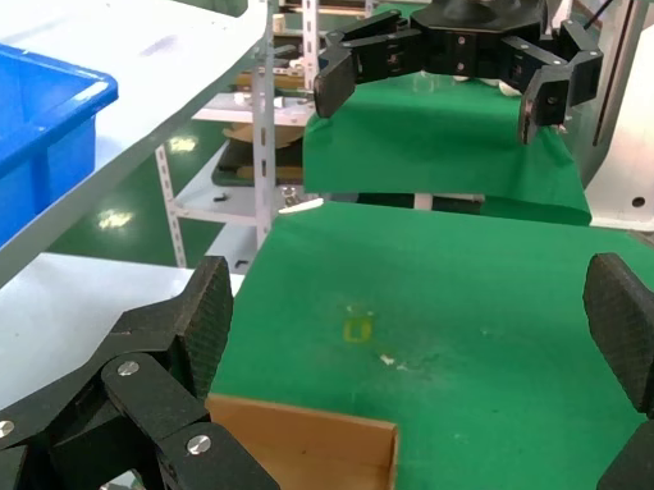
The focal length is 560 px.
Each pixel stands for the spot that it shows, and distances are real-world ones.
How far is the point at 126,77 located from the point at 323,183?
0.93m

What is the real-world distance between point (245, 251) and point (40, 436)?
1833 millimetres

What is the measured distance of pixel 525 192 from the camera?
1.36m

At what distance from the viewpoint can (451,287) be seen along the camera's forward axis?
28.89 inches

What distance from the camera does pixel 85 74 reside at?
38.5 centimetres

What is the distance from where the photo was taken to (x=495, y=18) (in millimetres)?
311

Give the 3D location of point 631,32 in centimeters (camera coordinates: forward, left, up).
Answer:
(159.0, -91.7, 64.0)

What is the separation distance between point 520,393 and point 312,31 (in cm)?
117.6

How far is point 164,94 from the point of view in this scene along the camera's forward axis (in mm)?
535

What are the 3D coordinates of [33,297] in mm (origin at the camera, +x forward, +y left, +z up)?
(906, 456, -82)

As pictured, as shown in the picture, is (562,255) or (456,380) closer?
(456,380)

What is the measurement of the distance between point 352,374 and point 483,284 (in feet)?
0.79

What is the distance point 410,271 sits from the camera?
30.05 inches

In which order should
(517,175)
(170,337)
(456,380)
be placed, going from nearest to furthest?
(170,337) → (456,380) → (517,175)

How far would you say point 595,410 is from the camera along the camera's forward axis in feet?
1.85

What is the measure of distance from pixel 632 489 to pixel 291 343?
0.59m

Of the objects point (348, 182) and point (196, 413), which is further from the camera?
point (348, 182)

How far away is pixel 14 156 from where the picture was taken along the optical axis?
0.31 m

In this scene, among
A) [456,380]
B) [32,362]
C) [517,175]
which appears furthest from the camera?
[517,175]

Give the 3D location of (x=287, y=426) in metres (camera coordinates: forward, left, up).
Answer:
(0.515, 0.035, -0.166)

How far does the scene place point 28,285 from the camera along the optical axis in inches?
36.65

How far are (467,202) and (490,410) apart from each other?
1070 millimetres

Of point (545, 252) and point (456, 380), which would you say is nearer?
point (456, 380)
